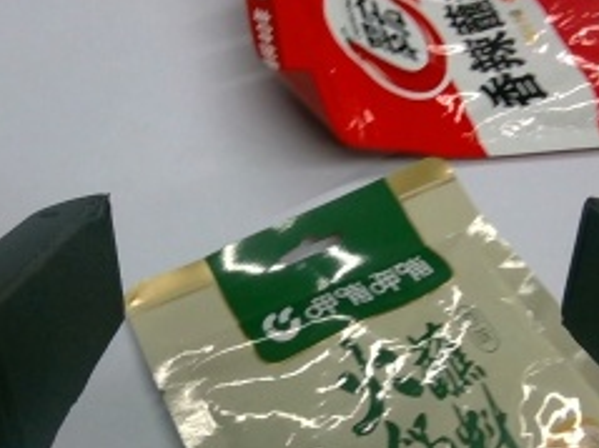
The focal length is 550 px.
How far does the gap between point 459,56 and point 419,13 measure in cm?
3.6

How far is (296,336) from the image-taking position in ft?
0.55

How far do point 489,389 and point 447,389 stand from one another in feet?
0.04

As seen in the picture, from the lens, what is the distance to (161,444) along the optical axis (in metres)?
0.15

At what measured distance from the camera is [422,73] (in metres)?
0.26

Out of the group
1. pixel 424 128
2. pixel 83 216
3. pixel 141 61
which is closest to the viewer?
pixel 83 216

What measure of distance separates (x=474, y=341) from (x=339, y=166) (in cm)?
9.1

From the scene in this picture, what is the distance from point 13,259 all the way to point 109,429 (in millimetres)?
95

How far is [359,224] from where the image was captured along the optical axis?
0.20 metres

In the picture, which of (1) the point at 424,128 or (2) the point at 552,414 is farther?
(1) the point at 424,128

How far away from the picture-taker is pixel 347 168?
224mm

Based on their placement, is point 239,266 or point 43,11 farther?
point 43,11

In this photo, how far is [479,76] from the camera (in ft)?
0.86

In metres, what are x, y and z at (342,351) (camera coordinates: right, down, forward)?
(0.013, 0.039, 0.163)

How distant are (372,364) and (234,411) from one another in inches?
1.68

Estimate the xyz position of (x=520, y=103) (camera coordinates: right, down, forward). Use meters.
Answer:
(0.100, -0.055, 0.248)

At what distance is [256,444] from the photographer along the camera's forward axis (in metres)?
0.14

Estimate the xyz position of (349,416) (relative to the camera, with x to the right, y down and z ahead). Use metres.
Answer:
(0.014, 0.055, 0.151)

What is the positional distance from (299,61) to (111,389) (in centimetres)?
14.3

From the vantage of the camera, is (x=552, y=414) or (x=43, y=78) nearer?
(x=552, y=414)

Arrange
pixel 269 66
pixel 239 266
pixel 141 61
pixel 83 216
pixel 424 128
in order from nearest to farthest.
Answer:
pixel 83 216 < pixel 239 266 < pixel 269 66 < pixel 424 128 < pixel 141 61

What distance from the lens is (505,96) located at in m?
0.25

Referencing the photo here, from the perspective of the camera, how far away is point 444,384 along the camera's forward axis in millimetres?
158
